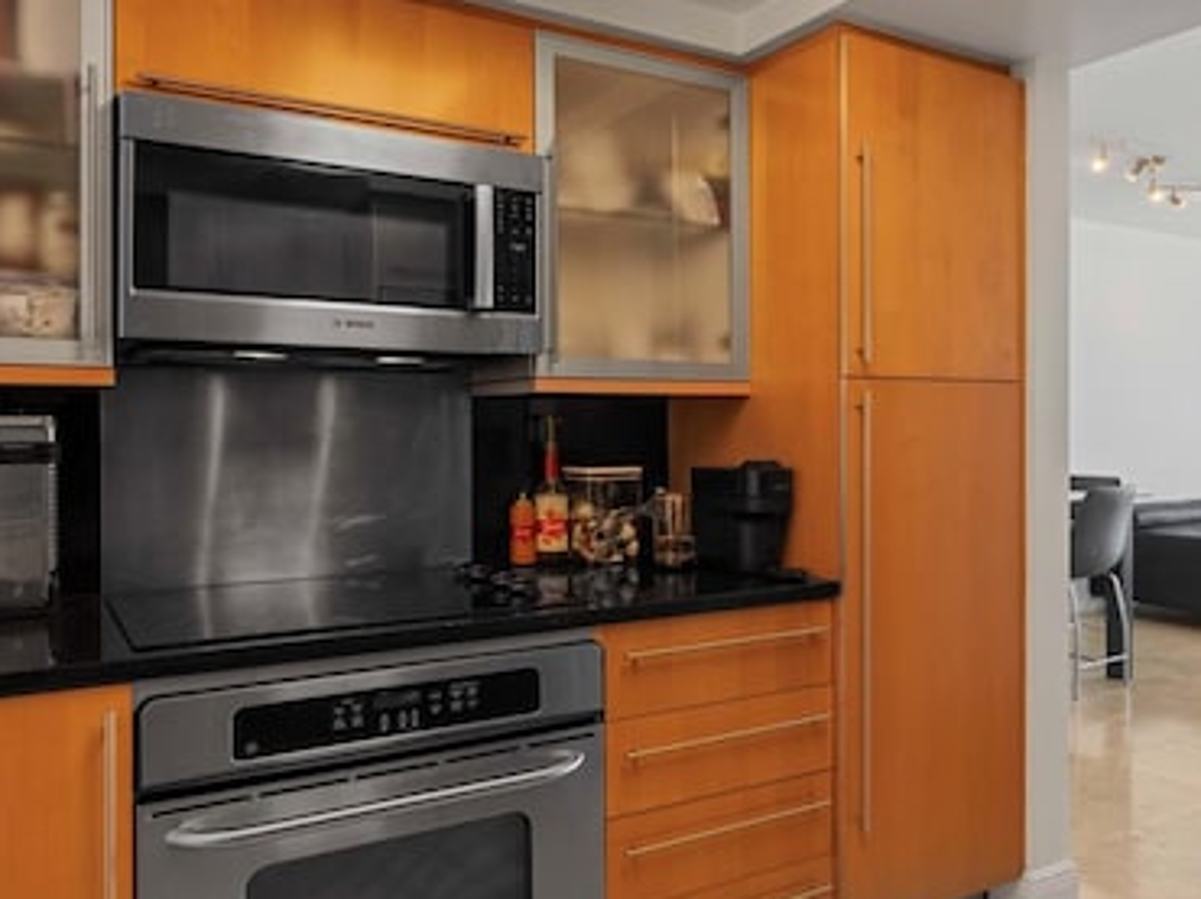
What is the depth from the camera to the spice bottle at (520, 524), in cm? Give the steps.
Opposite edges: (522, 491), (522, 567)
True span across the line of sight ≈ 18.8 cm
Span in the image = 567 − 491 = 76 px
Focal length ≈ 1080 px
Depth = focal length × true span ÷ span in the image = 1080 × 18.8 ÷ 76 = 267.2 cm
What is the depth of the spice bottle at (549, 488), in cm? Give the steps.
Opposite edges: (551, 415), (551, 560)
True span across the line of sight ≈ 35.9 cm
Span in the image = 560 − 415 = 145 px
Depth = focal length × true span ÷ span in the image = 1080 × 35.9 ÷ 145 = 267.4 cm
